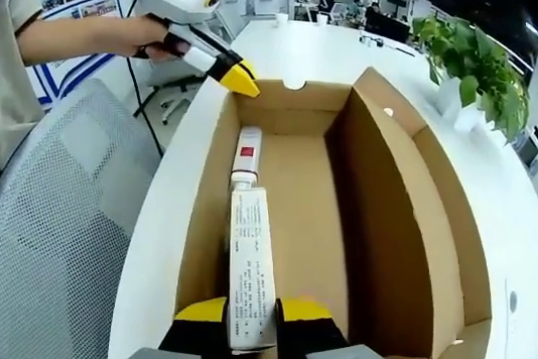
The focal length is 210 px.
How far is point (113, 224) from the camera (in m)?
0.235
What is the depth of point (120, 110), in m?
0.230
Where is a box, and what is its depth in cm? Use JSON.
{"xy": [376, 237], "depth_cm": 16.6}
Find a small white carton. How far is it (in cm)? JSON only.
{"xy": [253, 326], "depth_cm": 10.1}
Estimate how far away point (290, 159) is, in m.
0.264
